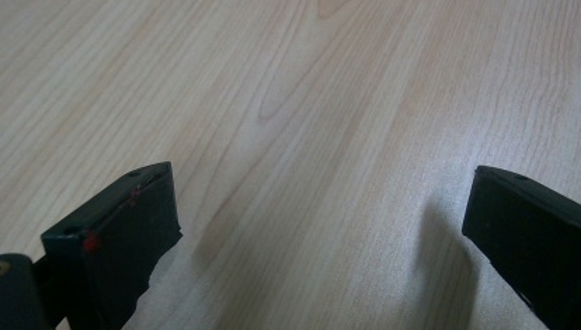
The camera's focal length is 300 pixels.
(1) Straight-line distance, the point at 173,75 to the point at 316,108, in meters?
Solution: About 0.065 meters.
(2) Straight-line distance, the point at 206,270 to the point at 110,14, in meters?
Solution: About 0.137 meters.
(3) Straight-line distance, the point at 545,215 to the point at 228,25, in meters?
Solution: About 0.137 meters.
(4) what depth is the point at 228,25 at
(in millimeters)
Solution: About 142 millimeters.
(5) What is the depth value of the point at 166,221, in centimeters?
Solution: About 8.3 centimeters.
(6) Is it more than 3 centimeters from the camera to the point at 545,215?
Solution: Yes.
